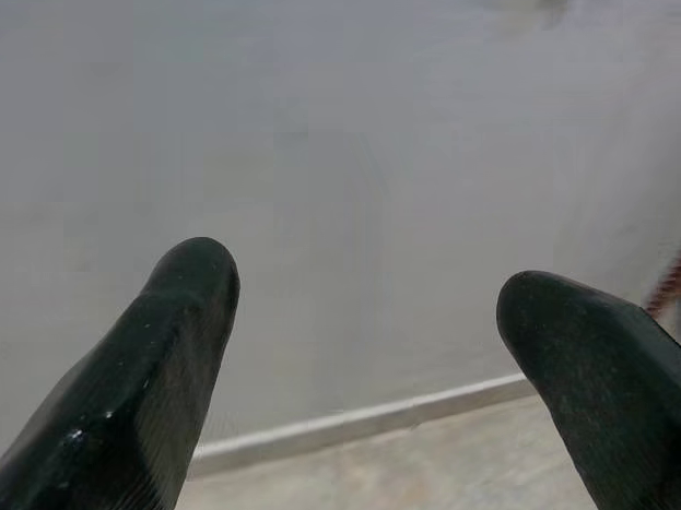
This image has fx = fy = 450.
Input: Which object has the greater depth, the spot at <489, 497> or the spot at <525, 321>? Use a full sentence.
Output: Checking the spot at <489, 497> against the spot at <525, 321>, the farther from the camera turns out to be the spot at <489, 497>.
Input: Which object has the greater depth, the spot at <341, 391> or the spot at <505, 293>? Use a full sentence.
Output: Checking the spot at <341, 391> against the spot at <505, 293>, the farther from the camera turns out to be the spot at <341, 391>.
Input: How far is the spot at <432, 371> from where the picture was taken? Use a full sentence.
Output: The spot at <432, 371> is at a depth of 86.0 centimeters.
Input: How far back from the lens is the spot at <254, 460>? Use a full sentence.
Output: Judging by eye, the spot at <254, 460> is 84.4 centimeters from the camera.
